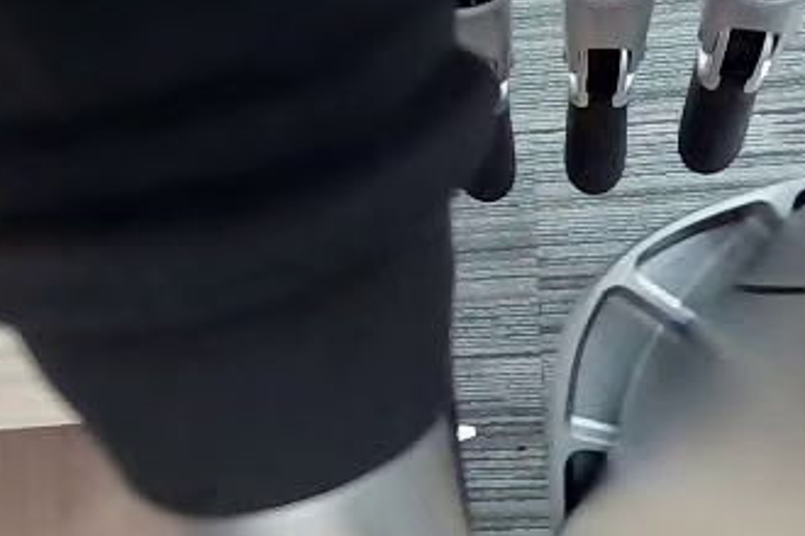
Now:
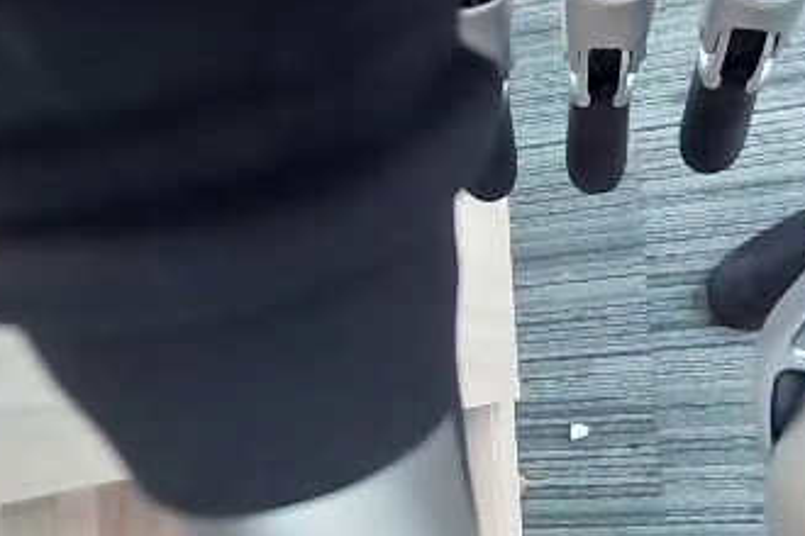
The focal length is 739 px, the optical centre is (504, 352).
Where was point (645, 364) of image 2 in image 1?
[534, 366]
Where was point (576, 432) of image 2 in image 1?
[463, 433]
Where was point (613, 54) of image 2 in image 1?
on the gripper
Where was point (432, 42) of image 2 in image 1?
on the gripper
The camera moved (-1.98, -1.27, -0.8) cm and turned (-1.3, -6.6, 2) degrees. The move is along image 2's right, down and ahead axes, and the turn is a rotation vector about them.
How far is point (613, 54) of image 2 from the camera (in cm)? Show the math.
In image 1: it moves with the camera, so can't triangulate
Depth by eye ≈ 16.0 cm
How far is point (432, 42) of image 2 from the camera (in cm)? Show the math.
In image 1: it moves with the camera, so can't triangulate
Depth by eye ≈ 5.4 cm
